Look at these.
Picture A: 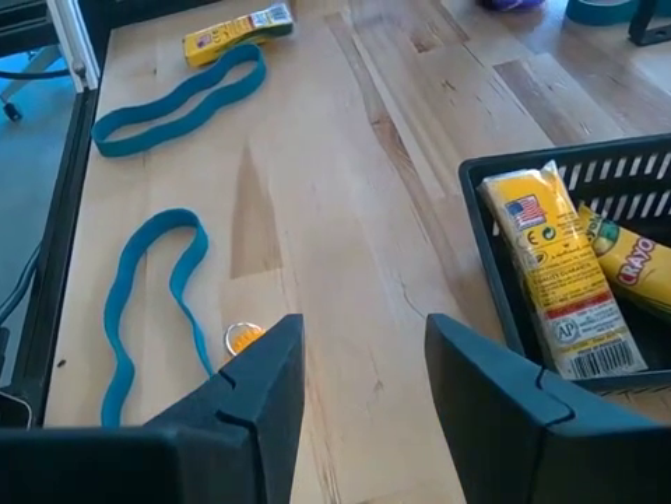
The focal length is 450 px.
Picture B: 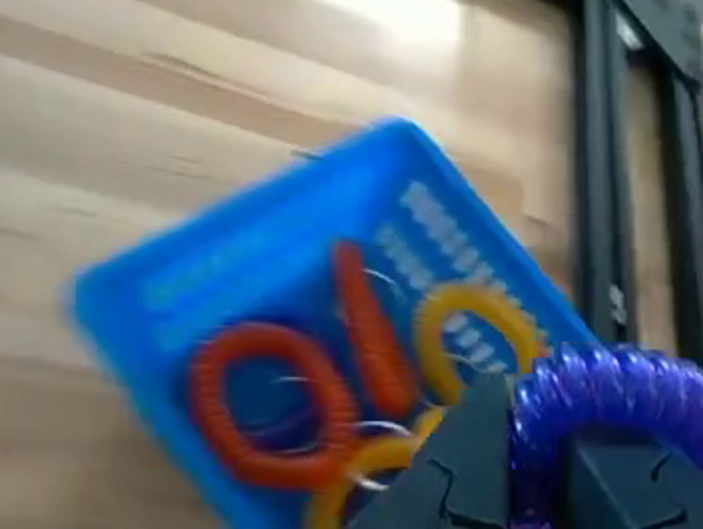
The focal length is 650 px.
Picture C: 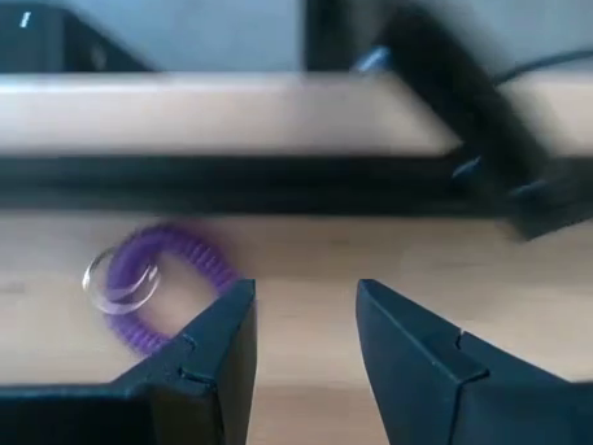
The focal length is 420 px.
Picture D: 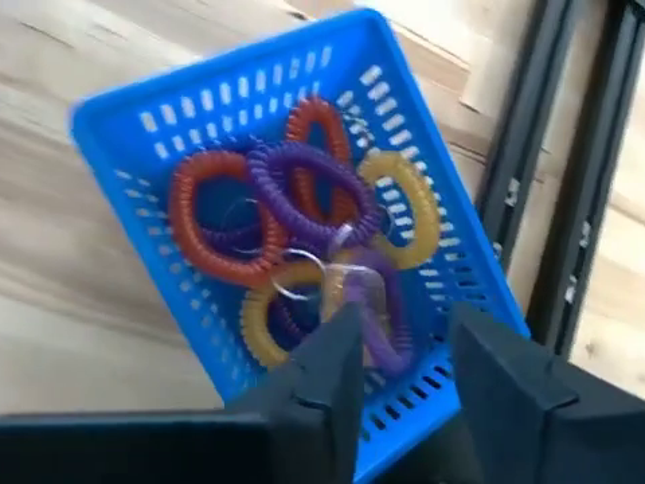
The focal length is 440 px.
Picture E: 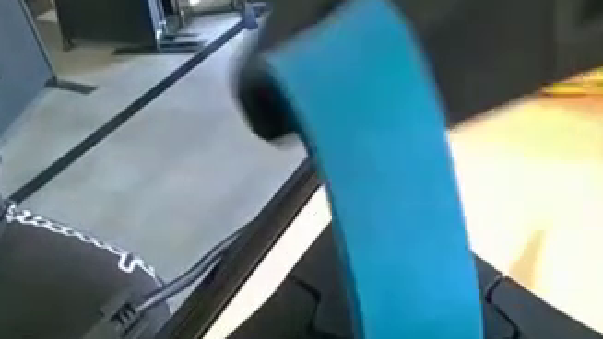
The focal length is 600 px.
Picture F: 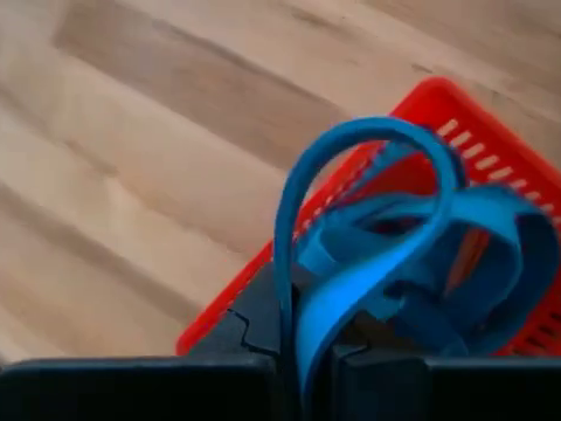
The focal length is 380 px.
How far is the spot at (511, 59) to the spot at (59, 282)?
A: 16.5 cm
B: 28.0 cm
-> B
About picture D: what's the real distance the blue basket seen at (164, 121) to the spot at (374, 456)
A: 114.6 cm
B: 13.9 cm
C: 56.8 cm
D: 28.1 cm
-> B
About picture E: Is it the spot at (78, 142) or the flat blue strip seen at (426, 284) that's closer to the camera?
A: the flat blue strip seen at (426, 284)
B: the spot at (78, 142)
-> A
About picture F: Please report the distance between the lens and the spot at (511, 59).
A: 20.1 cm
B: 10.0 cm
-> A
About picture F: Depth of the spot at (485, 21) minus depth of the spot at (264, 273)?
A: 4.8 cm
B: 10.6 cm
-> B
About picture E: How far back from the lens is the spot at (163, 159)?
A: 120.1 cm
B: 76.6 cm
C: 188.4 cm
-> C
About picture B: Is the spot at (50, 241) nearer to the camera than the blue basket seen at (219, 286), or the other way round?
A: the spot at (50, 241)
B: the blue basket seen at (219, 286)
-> B
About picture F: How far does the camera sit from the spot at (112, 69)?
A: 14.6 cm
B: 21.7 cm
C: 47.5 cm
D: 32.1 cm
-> B
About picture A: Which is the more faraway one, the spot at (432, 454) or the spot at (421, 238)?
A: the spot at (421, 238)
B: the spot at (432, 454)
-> A
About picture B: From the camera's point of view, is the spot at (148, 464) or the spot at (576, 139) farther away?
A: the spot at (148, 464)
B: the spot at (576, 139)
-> B
